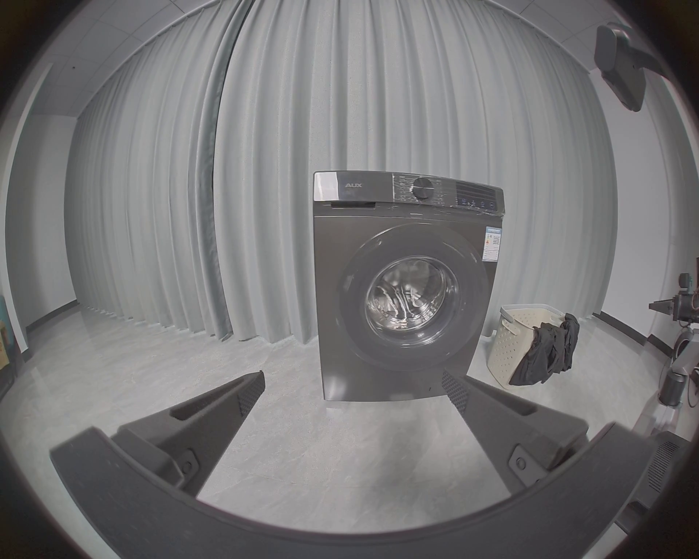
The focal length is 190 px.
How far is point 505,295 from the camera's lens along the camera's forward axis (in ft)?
3.453

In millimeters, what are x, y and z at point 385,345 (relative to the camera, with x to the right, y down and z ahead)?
(119, 215, 589)

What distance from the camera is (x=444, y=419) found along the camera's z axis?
593 mm

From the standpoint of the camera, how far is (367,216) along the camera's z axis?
0.498m

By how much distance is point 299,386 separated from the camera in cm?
78.9

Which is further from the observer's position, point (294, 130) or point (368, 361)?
point (294, 130)

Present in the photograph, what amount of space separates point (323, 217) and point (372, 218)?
0.439 ft

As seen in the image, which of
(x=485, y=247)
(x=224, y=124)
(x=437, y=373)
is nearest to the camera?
(x=485, y=247)

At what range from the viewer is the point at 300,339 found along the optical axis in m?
1.114

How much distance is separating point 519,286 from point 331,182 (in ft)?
4.285

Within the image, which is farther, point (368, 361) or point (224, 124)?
point (224, 124)

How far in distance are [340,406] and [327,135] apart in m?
1.251

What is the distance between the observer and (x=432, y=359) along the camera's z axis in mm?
581

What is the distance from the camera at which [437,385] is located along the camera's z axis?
26.49 inches

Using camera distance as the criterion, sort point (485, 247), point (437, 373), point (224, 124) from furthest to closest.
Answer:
point (224, 124), point (437, 373), point (485, 247)

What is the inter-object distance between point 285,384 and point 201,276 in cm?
80.7

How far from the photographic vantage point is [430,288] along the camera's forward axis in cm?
62.3

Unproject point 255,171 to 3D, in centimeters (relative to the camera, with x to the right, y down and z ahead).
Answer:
(-47.4, -54.8, 82.2)

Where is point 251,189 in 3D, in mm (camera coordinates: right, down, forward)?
(-491, -458, 843)

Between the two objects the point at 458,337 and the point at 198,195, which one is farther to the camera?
the point at 198,195

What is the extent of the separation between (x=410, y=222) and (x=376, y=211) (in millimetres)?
98

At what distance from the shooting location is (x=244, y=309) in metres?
1.073

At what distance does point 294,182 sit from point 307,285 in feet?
1.804
